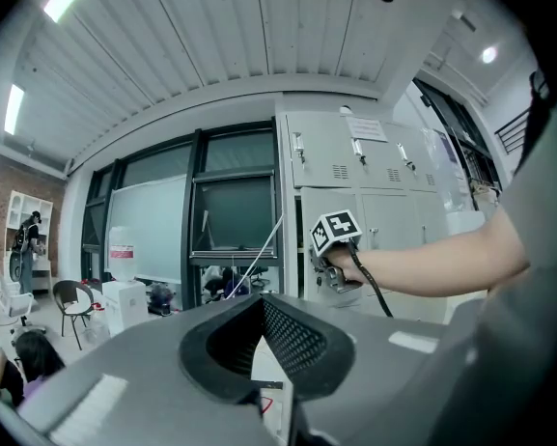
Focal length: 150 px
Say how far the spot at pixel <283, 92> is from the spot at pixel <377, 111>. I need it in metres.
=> 1.04
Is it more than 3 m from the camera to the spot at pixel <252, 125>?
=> no
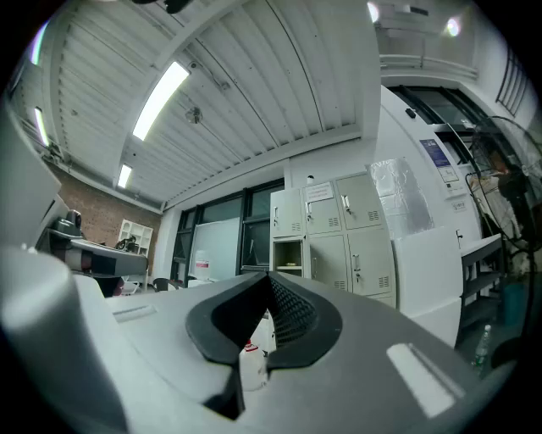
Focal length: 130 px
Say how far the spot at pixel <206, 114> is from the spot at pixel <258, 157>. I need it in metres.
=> 1.05
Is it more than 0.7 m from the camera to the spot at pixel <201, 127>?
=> yes
